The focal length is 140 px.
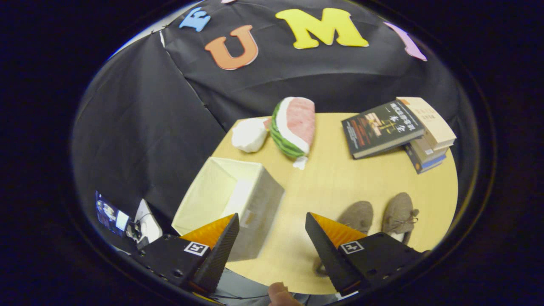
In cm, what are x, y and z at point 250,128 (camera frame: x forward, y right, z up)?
(51.6, -9.7, 11.9)

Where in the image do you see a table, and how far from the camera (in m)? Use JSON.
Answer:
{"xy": [340, 179], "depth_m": 0.365}

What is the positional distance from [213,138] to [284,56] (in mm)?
859

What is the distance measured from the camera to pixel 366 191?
307 millimetres

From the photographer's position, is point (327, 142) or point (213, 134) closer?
point (327, 142)

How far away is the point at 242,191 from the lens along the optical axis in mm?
441

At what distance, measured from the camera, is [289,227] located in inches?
12.57

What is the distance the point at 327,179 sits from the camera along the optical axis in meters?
0.381

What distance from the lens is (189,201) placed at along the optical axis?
304 mm

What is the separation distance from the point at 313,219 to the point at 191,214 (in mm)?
353

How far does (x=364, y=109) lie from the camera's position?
0.570 metres

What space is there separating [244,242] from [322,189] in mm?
261

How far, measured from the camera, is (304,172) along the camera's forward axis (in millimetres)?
426

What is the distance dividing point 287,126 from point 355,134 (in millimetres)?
228

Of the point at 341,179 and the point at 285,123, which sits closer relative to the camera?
the point at 341,179

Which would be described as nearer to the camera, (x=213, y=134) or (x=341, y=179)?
(x=341, y=179)

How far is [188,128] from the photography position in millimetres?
836

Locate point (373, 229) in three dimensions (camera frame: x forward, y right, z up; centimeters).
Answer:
(22.2, 24.3, -21.3)
